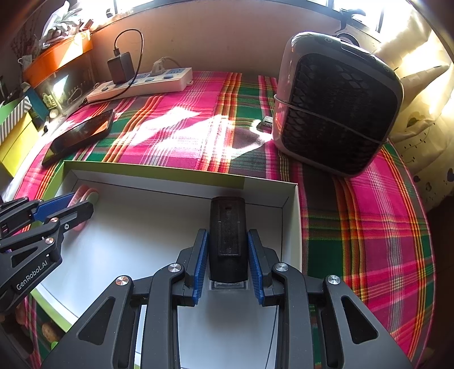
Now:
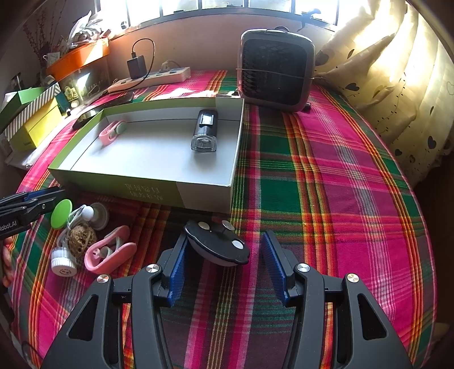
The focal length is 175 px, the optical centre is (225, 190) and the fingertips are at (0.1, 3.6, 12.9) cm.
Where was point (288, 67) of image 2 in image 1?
[363, 117]
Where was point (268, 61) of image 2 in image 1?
[335, 101]
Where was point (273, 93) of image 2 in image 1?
[330, 155]
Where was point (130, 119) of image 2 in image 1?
[106, 181]
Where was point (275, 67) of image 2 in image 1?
[344, 115]
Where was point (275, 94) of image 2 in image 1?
[333, 157]
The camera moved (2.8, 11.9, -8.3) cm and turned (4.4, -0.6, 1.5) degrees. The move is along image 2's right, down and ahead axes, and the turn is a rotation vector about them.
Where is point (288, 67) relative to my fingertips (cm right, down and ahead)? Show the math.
In image 1: (363, 117)
Lens distortion: too large to triangulate
Depth by eye ≈ 18.8 cm
Right of the camera ≈ 8.7 cm
Down from the camera ≈ -17.2 cm
Offset = (right, down, depth) - fingertips = (8.7, -17.2, 18.8) - (0.1, 3.6, 12.9) = (8.6, -20.8, 5.9) cm
Between the fingers? no
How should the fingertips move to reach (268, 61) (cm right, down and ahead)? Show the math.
In image 1: (335, 101)
Lens distortion: too large to triangulate
Depth by eye ≈ 19.3 cm
Right of the camera ≈ 6.1 cm
Down from the camera ≈ -18.3 cm
Offset = (right, down, depth) - fingertips = (6.1, -18.3, 19.3) - (0.1, 3.6, 12.9) = (6.0, -21.9, 6.4) cm
Between the fingers? no
